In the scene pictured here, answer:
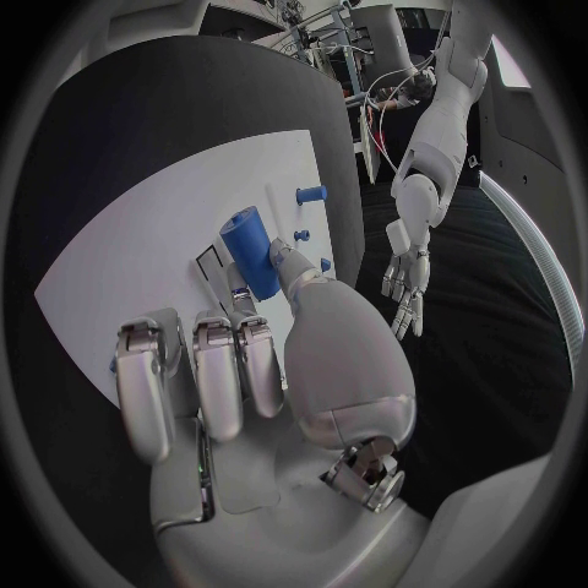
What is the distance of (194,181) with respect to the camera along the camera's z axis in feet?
0.388

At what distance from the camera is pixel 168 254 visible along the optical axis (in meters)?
0.109

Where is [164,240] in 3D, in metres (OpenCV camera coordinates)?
(-0.099, -0.034, 0.105)

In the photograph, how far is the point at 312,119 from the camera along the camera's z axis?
265mm

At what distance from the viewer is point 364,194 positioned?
1.848 metres

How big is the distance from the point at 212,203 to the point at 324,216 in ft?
0.793

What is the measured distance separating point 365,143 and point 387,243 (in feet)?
2.239

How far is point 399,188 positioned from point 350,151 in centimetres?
35.9

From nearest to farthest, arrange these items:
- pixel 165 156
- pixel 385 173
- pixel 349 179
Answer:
pixel 165 156 < pixel 349 179 < pixel 385 173

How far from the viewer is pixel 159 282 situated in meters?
0.105

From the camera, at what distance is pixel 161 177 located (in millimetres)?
95

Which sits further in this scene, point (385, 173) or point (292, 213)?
point (385, 173)

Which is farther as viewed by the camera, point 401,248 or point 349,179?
point 349,179

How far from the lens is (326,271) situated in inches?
12.53

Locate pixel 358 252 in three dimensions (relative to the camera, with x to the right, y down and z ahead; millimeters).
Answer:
(270, -128, 606)

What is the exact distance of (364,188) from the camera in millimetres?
1958

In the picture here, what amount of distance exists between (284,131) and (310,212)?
116 mm

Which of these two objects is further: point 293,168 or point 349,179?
point 349,179

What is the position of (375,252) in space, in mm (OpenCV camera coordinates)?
(682, -259, 1189)

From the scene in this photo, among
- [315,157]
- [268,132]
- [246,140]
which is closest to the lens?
[246,140]

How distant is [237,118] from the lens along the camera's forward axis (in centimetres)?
14.1

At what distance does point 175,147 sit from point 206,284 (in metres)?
0.105
